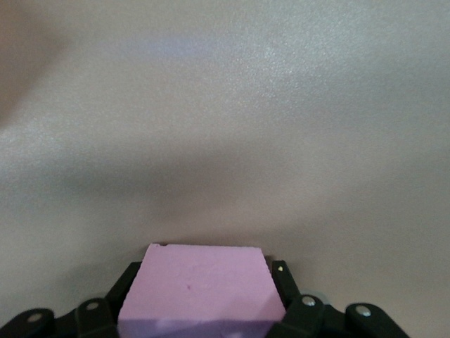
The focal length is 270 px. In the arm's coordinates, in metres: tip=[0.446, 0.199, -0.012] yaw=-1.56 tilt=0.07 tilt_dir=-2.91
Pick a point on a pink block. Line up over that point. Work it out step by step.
Pink block: pixel (202, 290)
Spot straight below the gripper: (208, 269)
Offset right in the image ≈ 0.000 m
Offset up in the image ≈ 0.019 m (measured in the arm's xy plane; from this camera angle, the point appears below the landing spot)
Image right, in the arm's axes = (cos(yaw), sin(yaw)) = (cos(-1.56), sin(-1.56)) = (0.011, -1.000)
Image up, in the arm's axes = (-sin(yaw), cos(yaw)) = (1.000, 0.011)
Move = offset right × image right + offset up × image up = 0.000 × (0.011, -1.000) + 0.019 × (1.000, 0.011) = (0.019, 0.000) m
Target = tip + move = (0.446, 0.199) + (0.019, 0.000) = (0.465, 0.199) m
Length of the move = √(0.019² + 0.000²) = 0.019 m
Lined up before the move (within 0.02 m)? 0.019 < 0.02, so yes
